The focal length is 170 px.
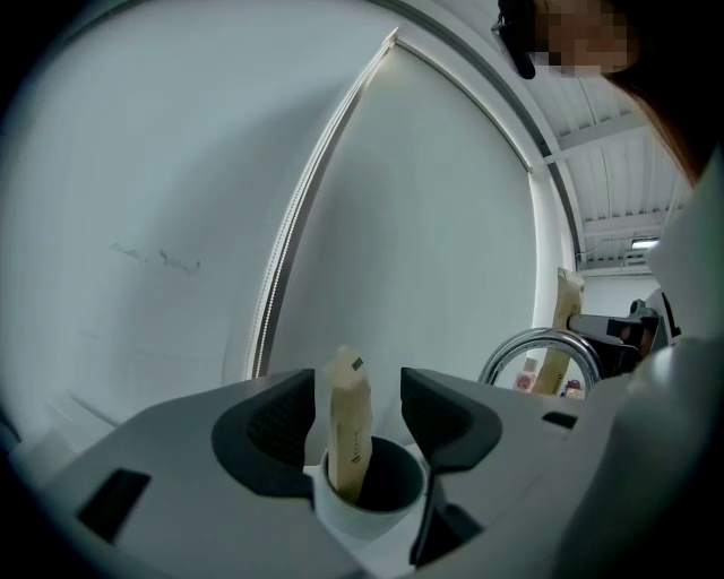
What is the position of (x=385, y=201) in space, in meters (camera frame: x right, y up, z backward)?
(0.057, 0.208, -0.387)

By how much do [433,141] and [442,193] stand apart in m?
0.230

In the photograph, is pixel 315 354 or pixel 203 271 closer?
pixel 203 271

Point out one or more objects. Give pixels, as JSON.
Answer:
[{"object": "cup", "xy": [379, 503]}, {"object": "wrapped toothbrush", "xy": [348, 424]}]

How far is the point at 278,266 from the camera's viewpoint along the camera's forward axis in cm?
26.7

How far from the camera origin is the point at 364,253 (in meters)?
0.363

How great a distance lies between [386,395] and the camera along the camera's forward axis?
380 millimetres

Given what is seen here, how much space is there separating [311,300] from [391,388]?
29.4cm

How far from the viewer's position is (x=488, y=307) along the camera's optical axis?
575 millimetres

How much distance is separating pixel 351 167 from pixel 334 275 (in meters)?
0.259

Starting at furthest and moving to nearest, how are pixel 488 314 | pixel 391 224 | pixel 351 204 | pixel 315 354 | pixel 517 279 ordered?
1. pixel 517 279
2. pixel 488 314
3. pixel 391 224
4. pixel 351 204
5. pixel 315 354

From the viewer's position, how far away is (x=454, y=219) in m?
0.495

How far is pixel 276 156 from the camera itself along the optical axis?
242 millimetres

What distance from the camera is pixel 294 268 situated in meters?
0.303

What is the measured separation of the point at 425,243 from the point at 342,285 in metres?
0.259

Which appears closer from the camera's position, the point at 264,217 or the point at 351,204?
the point at 264,217

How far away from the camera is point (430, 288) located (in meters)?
0.440

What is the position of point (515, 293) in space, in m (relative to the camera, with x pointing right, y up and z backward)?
(0.792, -0.032, -0.708)
